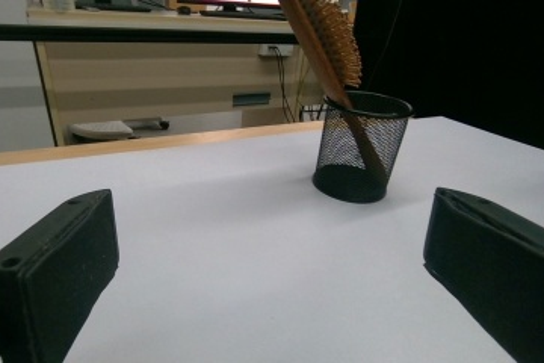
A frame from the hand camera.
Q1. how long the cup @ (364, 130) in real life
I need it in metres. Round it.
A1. I'd say 0.13 metres.

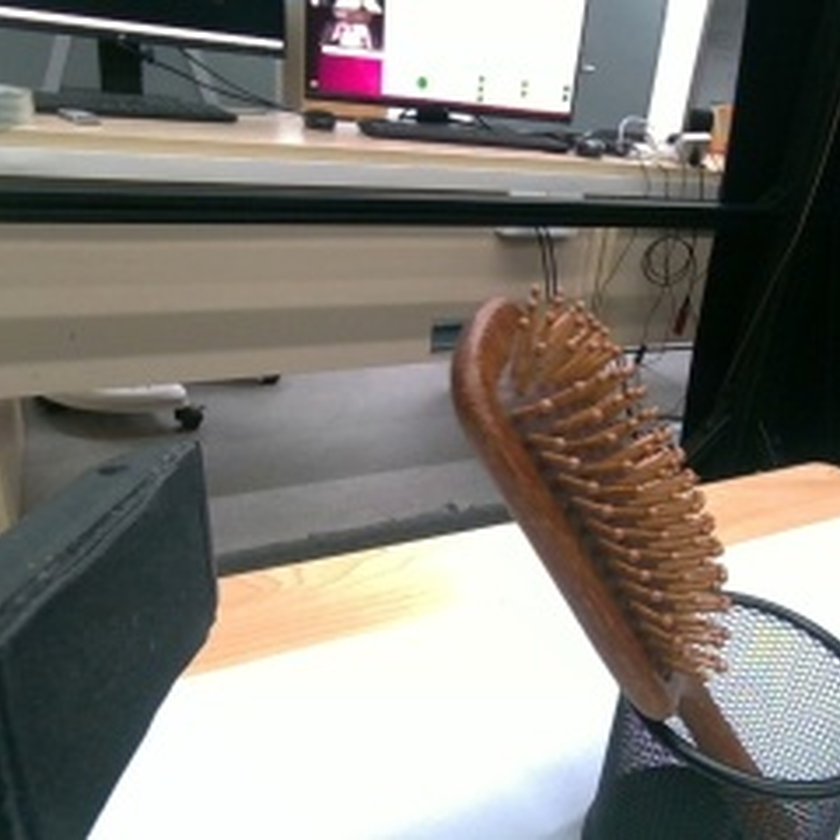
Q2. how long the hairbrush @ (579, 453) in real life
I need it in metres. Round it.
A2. I'd say 0.12 metres.

